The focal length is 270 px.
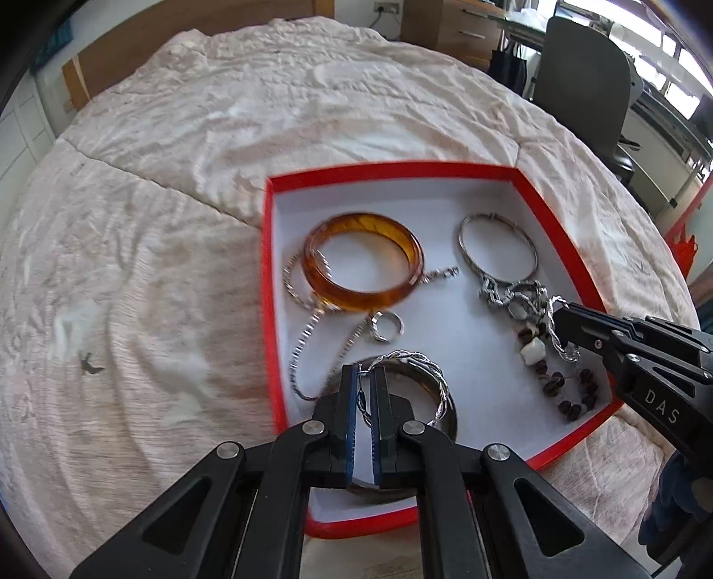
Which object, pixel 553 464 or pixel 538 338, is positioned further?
pixel 538 338

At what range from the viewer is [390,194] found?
198mm

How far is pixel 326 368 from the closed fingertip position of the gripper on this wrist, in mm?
24

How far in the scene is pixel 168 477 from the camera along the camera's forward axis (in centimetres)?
10.4

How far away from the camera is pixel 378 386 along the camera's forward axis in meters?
0.101

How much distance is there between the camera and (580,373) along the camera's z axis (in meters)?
0.145

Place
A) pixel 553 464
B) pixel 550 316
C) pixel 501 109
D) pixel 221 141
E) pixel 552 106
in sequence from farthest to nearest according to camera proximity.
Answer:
pixel 552 106 → pixel 501 109 → pixel 221 141 → pixel 550 316 → pixel 553 464

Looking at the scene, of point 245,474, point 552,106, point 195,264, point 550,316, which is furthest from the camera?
point 552,106

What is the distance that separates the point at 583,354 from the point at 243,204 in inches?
11.19

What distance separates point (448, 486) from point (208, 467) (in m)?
0.058

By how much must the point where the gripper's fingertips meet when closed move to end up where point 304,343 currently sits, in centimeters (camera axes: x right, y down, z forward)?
(-3.2, -1.2, 1.9)

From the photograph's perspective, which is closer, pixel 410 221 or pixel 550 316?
pixel 550 316

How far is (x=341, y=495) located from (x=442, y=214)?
0.663ft

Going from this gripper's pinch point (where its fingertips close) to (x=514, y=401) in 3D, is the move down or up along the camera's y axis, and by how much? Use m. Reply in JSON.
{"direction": "down", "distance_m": 0.025}

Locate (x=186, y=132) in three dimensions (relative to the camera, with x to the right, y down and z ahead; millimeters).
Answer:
(-244, -238, 268)

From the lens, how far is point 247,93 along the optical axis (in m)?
0.332

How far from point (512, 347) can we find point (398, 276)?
0.088 metres

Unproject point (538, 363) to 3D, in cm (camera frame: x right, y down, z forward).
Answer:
(11.4, 3.9, 14.8)

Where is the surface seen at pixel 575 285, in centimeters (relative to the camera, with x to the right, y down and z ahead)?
(15.5, -1.3, 15.5)

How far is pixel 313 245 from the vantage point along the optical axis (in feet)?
0.550

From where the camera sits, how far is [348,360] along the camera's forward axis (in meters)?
0.148

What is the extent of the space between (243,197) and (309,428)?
7.68 inches

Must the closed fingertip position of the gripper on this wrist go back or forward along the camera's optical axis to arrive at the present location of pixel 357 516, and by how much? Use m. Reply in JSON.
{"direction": "back", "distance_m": 0.025}

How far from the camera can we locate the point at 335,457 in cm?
6.8

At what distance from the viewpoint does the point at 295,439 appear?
2.70 inches

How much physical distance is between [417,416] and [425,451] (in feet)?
0.251

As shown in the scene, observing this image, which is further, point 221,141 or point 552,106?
point 552,106
